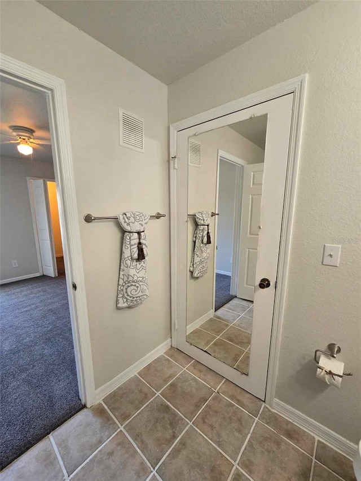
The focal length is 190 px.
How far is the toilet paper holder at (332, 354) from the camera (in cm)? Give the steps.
Edge pixels: (332, 342), (347, 376)
True size ≈ 21.1 cm
Size in the image = √((347 − 332)² + (376 − 342)²) = 37 px
Depth = focal length × true size / size in the image = 190 × 21.1 / 37 = 108.4 cm
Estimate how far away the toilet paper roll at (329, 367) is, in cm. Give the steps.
Edge pixels: (317, 366), (343, 374)
True size ≈ 15.1 cm
Size in the image = √((343 − 317)² + (374 − 366)²) = 27 px
Depth = focal length × true size / size in the image = 190 × 15.1 / 27 = 106.3 cm
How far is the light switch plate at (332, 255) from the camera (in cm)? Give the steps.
Edge pixels: (332, 244), (330, 266)
True size ≈ 12.0 cm
Size in the image = √((332 − 330)² + (266 − 244)²) = 22 px
Depth = focal length × true size / size in the image = 190 × 12.0 / 22 = 103.6 cm
